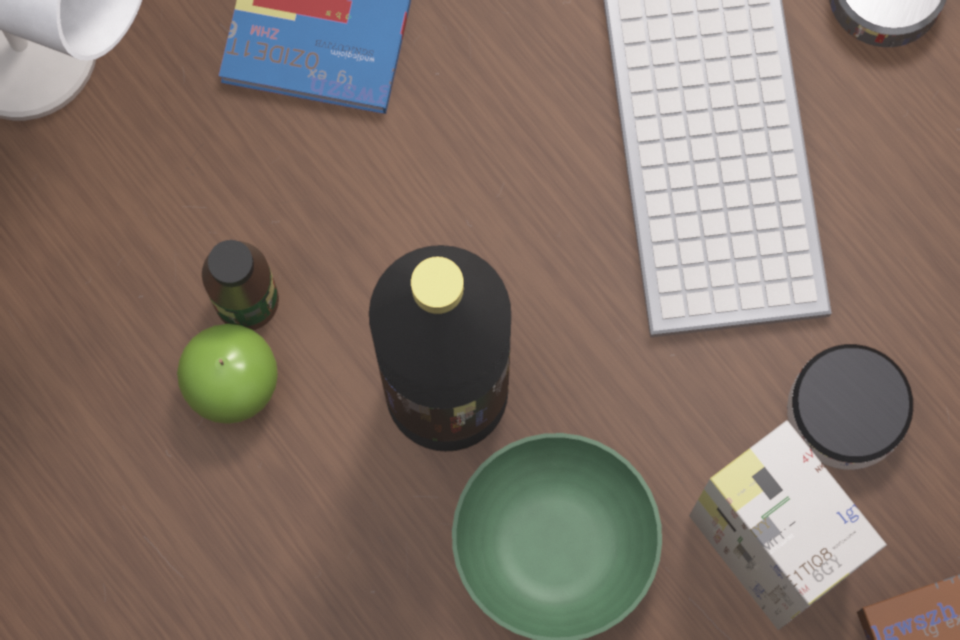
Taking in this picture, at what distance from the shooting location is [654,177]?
1643 mm

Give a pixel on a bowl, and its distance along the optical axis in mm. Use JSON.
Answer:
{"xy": [557, 537], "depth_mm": 1595}

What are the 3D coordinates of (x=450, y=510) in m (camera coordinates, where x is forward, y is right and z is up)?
(1.604, -0.021, -0.134)

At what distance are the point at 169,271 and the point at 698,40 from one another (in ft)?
1.38

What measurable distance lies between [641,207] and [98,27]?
1.482 ft

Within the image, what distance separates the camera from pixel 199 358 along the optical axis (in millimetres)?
1568

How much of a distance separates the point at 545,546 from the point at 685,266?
22.5 centimetres

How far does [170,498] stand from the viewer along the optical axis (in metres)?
1.61

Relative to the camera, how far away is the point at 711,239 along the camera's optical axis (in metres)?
1.63

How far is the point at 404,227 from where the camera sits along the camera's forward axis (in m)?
1.65

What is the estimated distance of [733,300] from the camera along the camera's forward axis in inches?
63.85

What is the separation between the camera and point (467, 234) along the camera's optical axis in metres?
1.65

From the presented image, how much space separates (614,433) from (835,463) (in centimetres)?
15.6

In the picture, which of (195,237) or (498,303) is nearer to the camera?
(498,303)

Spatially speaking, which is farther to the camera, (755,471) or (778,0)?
(778,0)

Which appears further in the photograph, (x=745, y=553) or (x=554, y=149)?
(x=554, y=149)

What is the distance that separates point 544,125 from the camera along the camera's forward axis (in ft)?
5.48

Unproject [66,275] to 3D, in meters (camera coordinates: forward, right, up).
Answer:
(1.645, -0.299, 0.032)
